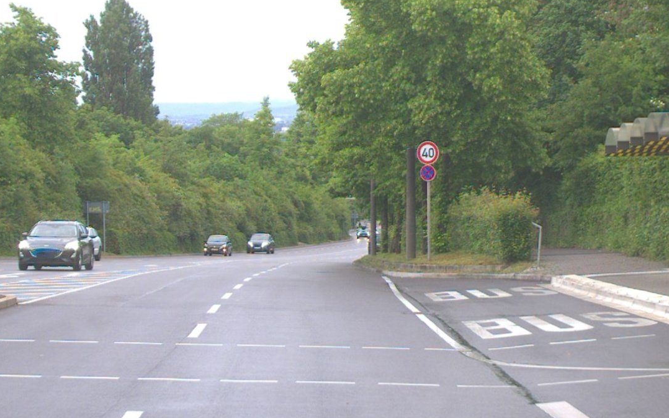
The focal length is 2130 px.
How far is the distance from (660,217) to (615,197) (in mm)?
9205

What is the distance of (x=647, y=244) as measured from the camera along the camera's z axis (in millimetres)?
47770

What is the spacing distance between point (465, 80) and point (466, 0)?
215cm

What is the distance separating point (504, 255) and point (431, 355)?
91.2ft

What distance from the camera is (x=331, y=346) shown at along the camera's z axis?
940 inches

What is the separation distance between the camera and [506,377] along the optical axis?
19905 millimetres

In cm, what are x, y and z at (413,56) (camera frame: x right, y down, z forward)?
(215, -418, 5856)

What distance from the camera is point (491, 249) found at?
5432cm

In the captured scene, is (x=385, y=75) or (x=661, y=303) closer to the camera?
(x=661, y=303)

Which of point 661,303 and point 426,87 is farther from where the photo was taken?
point 426,87

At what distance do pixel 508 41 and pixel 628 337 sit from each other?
32.9 metres

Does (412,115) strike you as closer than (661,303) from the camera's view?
No

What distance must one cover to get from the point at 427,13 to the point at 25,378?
40414 mm

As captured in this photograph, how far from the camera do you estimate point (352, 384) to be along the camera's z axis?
61.5ft

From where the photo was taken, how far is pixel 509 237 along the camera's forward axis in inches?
1956

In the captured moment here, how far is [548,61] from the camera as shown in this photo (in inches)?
2240

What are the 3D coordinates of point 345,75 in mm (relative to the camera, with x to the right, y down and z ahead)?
(294, -3587, 57654)

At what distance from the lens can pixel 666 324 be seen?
26.2 metres

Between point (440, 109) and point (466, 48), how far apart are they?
5.90 ft

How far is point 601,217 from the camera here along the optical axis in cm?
5839

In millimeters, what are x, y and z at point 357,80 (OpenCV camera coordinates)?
(632, -3458, 57658)
